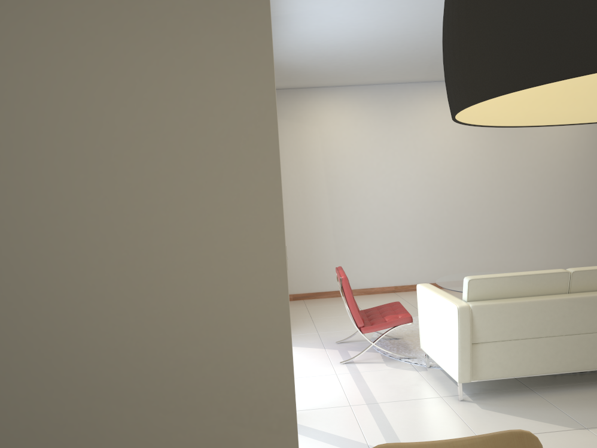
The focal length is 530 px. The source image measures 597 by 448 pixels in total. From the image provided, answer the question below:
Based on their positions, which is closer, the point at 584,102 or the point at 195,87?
the point at 584,102

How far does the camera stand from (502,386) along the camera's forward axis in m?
4.25

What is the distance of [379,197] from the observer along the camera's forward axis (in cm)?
808

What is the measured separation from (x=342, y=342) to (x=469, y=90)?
5312mm

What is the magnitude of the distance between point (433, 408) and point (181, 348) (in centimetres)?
242

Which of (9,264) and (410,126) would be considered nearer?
(9,264)

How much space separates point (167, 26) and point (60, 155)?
66 centimetres

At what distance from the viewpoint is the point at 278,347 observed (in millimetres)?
2173

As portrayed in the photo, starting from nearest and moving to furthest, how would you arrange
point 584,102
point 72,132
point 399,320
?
point 584,102, point 72,132, point 399,320

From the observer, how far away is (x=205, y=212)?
2119 mm

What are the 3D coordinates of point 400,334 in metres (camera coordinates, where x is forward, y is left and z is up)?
(5.83, -1.11, -1.19)

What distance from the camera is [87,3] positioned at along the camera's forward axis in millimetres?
2039

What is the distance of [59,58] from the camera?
6.70 feet

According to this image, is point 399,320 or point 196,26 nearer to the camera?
point 196,26

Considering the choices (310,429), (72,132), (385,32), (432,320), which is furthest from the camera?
(385,32)

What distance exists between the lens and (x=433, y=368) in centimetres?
475

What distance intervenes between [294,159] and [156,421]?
19.9ft

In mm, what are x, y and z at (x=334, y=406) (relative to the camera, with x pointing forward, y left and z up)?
(4053, -271, -1364)

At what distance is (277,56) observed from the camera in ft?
19.6

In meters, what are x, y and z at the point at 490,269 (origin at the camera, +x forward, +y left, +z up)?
(8.28, -2.98, -0.70)

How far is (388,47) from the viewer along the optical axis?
232 inches

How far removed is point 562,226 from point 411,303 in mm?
2962

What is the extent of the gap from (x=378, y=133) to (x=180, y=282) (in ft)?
20.8
